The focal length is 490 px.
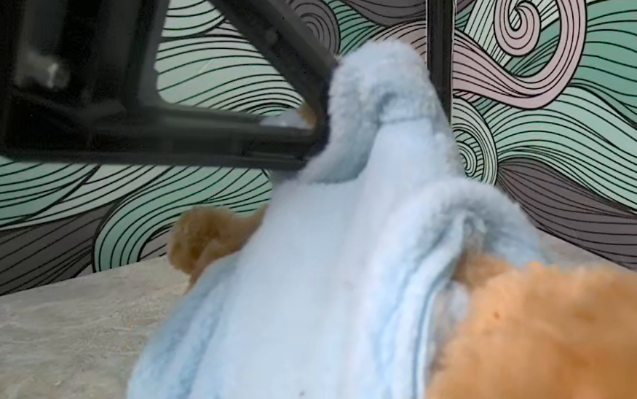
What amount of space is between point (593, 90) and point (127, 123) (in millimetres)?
619

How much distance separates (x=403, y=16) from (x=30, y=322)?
0.612m

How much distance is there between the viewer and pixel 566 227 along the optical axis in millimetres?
651

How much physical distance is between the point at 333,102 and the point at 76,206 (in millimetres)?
617

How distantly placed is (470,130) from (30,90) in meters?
0.765

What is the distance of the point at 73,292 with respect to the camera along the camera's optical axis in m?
0.612

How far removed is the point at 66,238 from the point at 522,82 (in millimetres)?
621

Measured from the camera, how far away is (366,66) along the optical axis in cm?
12.3

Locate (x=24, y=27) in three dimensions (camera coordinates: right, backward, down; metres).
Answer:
(-0.052, -0.115, -0.028)

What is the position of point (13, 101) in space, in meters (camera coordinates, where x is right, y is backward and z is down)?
(-0.057, -0.120, -0.016)

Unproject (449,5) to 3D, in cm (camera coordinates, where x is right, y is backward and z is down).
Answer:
(21.4, -80.7, -28.5)

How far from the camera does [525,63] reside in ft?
2.268

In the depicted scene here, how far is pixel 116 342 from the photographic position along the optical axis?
0.509m

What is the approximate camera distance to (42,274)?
672 millimetres

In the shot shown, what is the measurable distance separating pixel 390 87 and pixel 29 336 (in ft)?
1.721

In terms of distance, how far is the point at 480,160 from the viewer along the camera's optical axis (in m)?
0.800

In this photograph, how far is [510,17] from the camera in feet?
2.316

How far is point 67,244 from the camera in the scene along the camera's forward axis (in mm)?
679
